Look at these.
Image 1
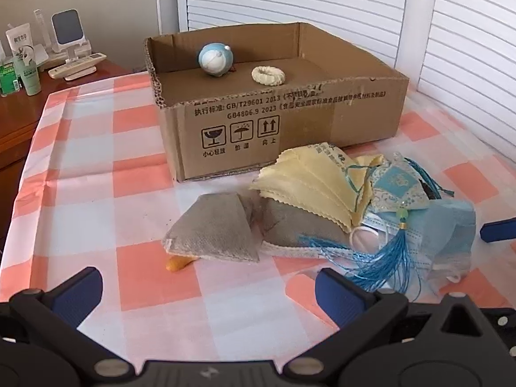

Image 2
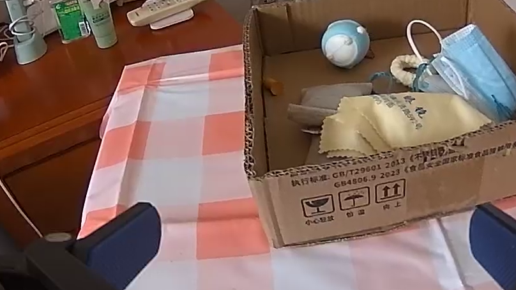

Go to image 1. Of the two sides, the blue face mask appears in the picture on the right.
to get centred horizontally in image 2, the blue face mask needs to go left.
